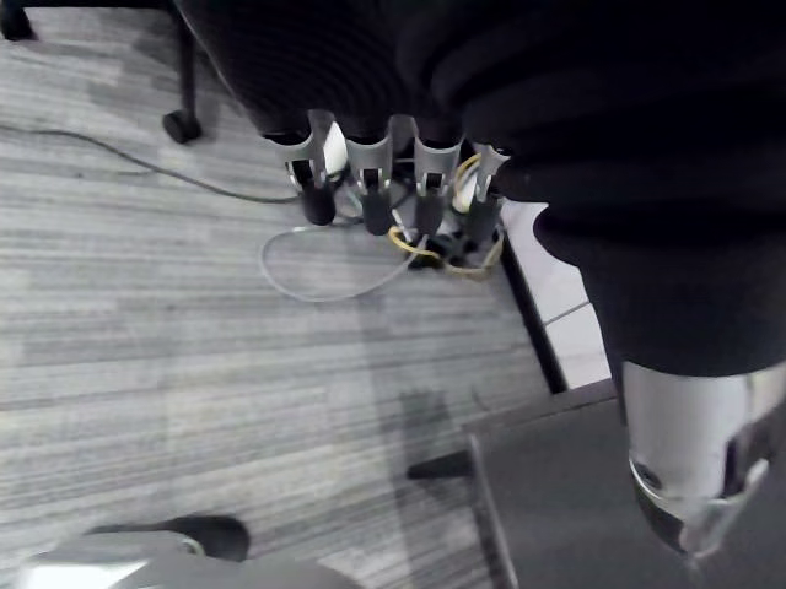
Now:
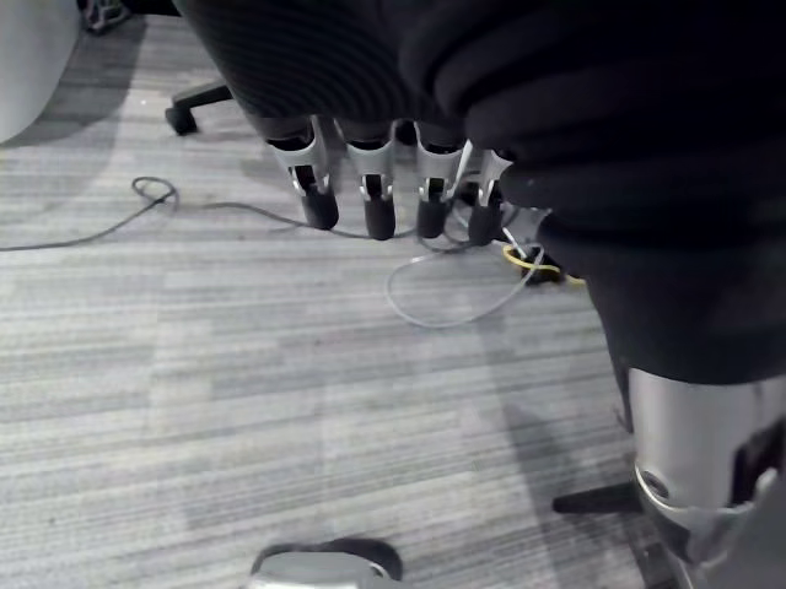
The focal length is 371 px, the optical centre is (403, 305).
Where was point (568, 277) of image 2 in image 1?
[446, 265]
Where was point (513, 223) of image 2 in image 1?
[403, 207]
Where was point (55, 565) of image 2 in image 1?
out of view
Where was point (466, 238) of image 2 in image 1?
[355, 214]
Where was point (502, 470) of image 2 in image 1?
[365, 442]
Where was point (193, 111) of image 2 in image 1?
[28, 12]
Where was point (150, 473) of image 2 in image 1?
out of view
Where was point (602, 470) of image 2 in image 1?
[454, 440]
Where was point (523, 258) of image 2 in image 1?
[408, 241]
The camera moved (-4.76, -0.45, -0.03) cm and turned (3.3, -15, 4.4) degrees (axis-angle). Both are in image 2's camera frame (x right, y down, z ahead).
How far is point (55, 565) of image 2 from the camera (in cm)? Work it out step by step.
Match in image 1: out of view, so can't triangulate
Estimated depth ≈ 46.6 cm
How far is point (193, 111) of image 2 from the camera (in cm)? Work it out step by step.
Match in image 1: (28, 12)
Lens distortion: too large to triangulate
Estimated depth ≈ 88.1 cm
